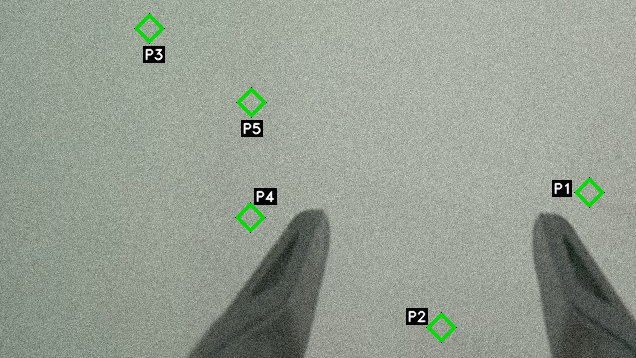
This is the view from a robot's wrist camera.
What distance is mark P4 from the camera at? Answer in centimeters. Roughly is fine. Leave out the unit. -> 68
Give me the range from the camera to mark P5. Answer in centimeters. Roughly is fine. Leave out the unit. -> 65
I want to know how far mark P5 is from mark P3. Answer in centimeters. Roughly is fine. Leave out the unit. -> 15
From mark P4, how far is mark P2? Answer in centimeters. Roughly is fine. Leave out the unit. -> 28
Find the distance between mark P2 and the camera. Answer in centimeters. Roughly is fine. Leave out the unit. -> 63
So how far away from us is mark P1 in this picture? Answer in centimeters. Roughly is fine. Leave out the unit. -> 53
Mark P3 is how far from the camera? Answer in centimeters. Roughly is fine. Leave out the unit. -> 67
